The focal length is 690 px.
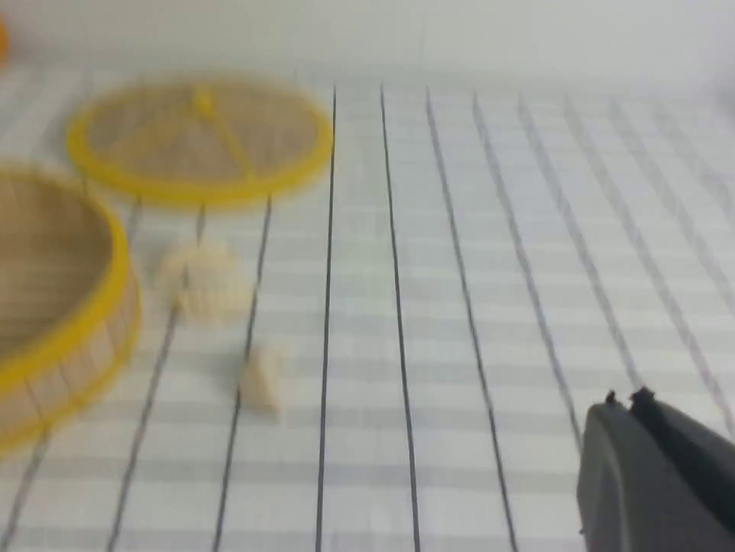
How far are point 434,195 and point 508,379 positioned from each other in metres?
0.195

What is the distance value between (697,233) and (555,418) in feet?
0.796

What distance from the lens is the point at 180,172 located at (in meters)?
0.536

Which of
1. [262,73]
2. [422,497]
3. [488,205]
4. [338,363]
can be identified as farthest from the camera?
[262,73]

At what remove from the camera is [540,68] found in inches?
28.16

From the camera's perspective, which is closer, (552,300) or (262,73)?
(552,300)

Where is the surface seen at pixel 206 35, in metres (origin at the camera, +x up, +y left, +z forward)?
(0.234, 0.157, 0.682)

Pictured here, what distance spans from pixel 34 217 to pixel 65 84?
0.793 ft

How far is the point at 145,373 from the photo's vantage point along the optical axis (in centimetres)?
40.6

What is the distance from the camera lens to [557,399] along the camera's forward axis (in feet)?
1.371

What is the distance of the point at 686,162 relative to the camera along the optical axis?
0.631 meters

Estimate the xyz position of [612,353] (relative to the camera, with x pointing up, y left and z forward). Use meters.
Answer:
(-0.050, -0.158, 0.450)

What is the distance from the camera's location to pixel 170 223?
513 millimetres

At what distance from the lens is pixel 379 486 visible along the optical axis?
1.191 feet

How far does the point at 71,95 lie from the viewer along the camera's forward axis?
639 millimetres

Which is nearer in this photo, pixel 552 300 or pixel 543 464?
pixel 543 464

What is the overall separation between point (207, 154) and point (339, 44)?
215 mm

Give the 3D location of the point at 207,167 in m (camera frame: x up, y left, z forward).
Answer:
(0.085, 0.125, 0.543)

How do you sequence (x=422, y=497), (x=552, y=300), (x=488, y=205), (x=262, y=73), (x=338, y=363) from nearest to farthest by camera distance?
(x=422, y=497), (x=338, y=363), (x=552, y=300), (x=488, y=205), (x=262, y=73)

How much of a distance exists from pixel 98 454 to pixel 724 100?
27.62 inches

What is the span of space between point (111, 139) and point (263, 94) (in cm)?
14.2

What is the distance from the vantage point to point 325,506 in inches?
13.86

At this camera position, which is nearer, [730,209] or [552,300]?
[552,300]
